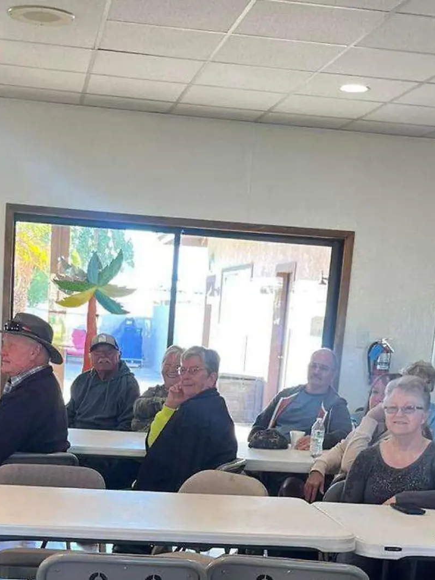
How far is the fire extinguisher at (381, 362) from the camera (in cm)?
510.5
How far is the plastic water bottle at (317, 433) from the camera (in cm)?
370.1
